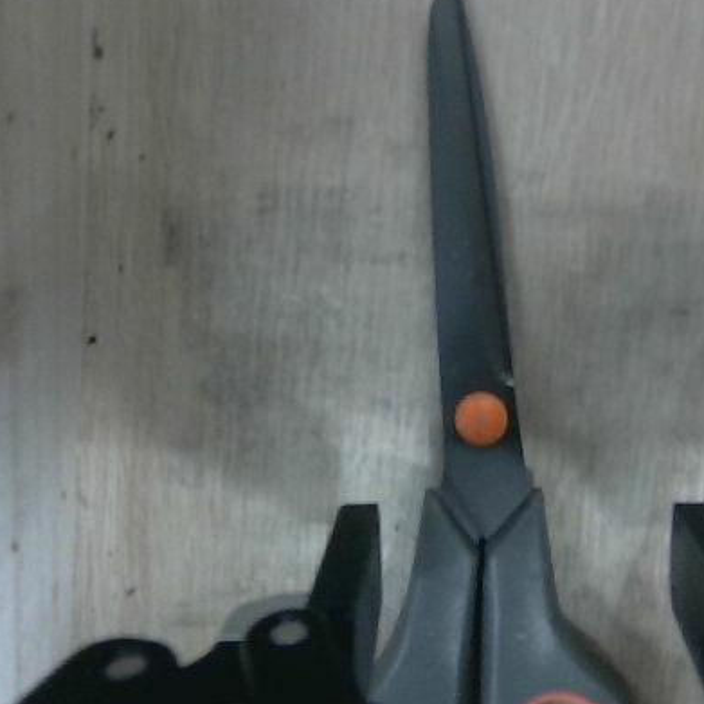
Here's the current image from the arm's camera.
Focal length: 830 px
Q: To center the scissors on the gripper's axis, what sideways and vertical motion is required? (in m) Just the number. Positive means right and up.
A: (-0.008, -0.004)
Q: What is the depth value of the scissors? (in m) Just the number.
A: 0.152
